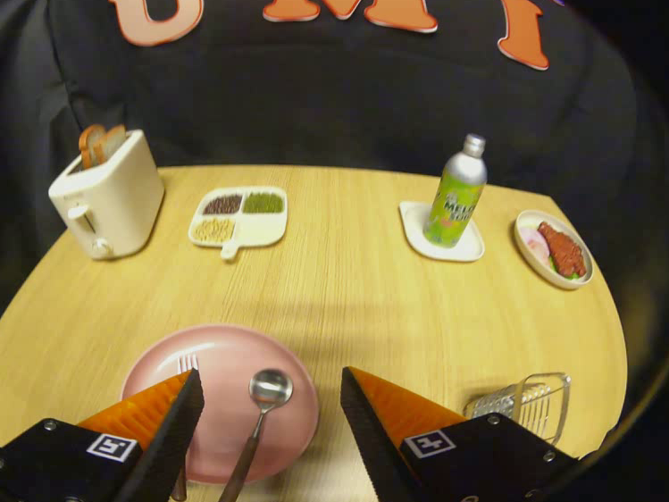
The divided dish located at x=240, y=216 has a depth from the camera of 0.474 metres.
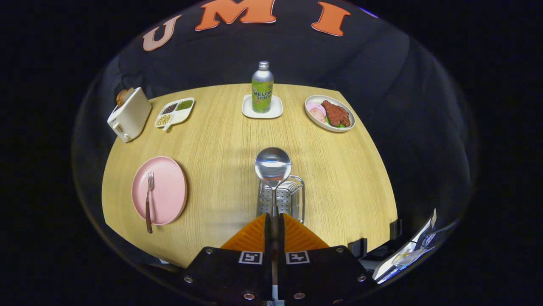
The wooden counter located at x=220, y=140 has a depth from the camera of 0.365 metres.
